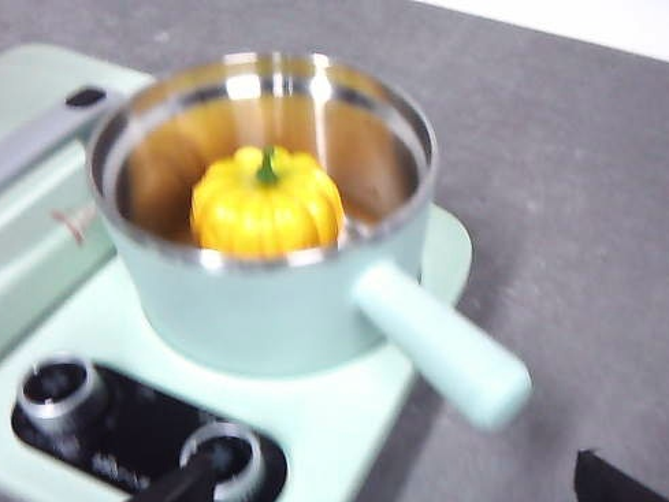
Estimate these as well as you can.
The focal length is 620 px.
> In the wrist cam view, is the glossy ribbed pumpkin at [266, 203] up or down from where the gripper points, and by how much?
1.7 cm up
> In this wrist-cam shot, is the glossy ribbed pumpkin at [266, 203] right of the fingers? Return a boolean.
False
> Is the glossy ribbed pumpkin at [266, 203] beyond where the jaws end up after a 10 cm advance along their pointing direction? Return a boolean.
True
